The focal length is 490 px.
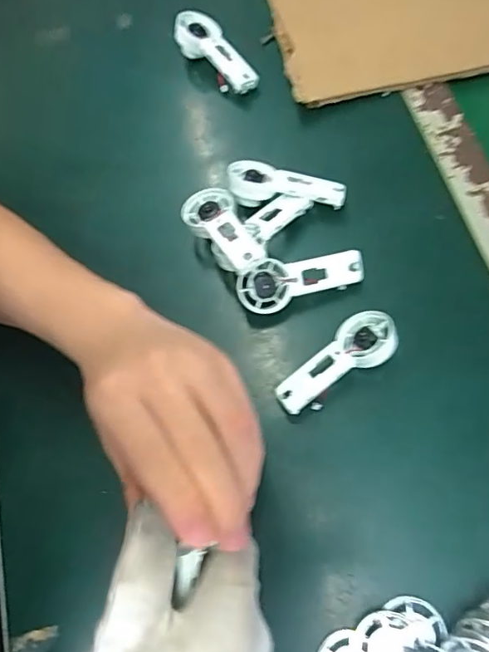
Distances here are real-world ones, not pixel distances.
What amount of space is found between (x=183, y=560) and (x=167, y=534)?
2.6 centimetres

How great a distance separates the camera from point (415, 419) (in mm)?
349

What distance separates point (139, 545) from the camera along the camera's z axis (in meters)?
0.204

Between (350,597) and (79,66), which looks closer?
(350,597)

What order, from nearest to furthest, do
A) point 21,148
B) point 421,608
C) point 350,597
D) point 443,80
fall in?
point 421,608, point 350,597, point 443,80, point 21,148

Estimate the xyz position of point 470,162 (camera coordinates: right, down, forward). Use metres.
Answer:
(0.199, -0.137, 0.423)

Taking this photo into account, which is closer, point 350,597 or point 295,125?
point 350,597

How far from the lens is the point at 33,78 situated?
1.797 feet

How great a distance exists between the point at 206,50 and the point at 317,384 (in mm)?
338

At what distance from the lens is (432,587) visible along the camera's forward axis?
29.8 cm

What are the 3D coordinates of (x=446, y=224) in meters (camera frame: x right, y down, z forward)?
(0.169, -0.080, 0.399)

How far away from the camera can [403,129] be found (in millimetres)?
443

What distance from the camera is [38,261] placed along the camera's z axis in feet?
1.143

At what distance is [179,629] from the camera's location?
197 millimetres

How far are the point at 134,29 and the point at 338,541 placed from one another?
522 mm

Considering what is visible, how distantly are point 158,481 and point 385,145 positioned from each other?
1.158ft

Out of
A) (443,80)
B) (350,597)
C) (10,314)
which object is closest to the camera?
(350,597)

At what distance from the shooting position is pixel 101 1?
0.569 meters

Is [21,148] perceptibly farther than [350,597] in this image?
Yes

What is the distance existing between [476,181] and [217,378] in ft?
1.001

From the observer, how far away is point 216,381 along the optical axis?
24.7 centimetres

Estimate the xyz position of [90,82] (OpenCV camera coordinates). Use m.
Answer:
(-0.148, -0.237, 0.533)

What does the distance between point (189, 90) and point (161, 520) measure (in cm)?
42.0
